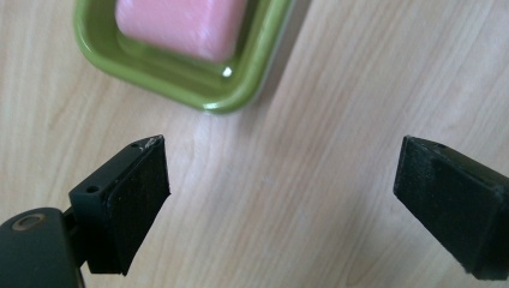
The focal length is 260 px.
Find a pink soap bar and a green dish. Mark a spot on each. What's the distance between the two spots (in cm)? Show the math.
Pink soap bar: pixel (191, 27), depth ~ 10.8 cm
Green dish: pixel (214, 87), depth ~ 12.8 cm
Difference in the image plane ~ 2.2 cm
Depth difference = 12.8 - 10.8 = 2.0 cm
Straight-line distance = sqrt(difference in the image plane**2 + depth difference**2) = sqrt(2.2**2 + 2.0**2) = 3.0 cm
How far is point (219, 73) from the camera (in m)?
0.134
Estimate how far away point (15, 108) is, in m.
0.175
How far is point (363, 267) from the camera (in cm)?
16.7
